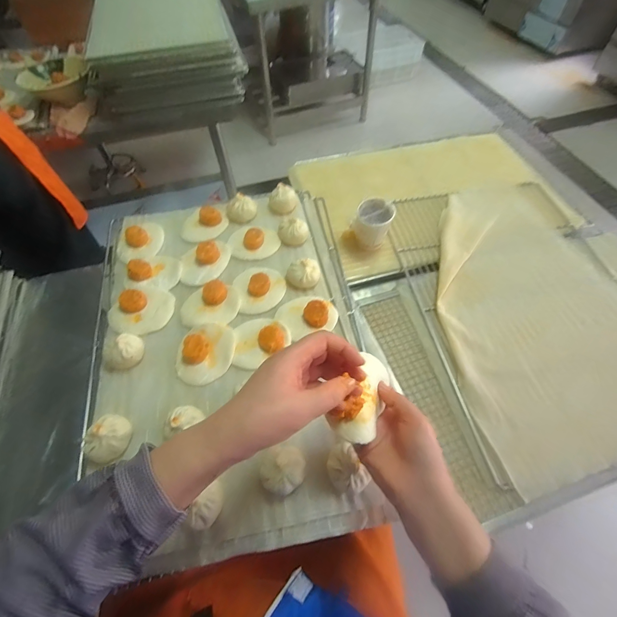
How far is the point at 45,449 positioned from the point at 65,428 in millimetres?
39

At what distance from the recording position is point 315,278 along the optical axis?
0.574m

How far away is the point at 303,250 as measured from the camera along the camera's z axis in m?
0.636

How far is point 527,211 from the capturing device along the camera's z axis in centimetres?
73.4

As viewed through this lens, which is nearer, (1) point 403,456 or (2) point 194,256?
(1) point 403,456

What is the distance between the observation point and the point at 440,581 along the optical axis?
0.295 meters

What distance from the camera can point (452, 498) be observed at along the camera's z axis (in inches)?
11.89

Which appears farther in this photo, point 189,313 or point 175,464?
point 189,313

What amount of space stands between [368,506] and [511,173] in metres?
0.795

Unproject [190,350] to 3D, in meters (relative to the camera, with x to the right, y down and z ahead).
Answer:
(-0.176, 0.063, 0.499)

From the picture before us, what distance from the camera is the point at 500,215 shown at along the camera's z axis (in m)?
0.707

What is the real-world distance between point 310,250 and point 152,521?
49.5cm

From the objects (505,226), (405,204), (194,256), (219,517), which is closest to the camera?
(219,517)

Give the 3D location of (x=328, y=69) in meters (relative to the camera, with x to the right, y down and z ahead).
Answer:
(0.146, -1.714, 2.391)

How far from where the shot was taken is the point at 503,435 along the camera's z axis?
1.617 feet

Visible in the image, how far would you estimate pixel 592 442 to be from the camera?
0.488m

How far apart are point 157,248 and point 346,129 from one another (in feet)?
7.169

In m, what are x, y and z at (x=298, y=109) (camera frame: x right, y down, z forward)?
(-0.067, -1.350, 2.266)

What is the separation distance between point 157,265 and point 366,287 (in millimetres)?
410

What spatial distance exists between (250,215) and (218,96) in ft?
2.121

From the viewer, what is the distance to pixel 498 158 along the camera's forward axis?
2.747 feet

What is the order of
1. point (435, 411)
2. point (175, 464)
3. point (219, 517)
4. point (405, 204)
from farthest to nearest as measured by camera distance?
point (405, 204) > point (435, 411) > point (219, 517) > point (175, 464)

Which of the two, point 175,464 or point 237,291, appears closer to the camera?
point 175,464
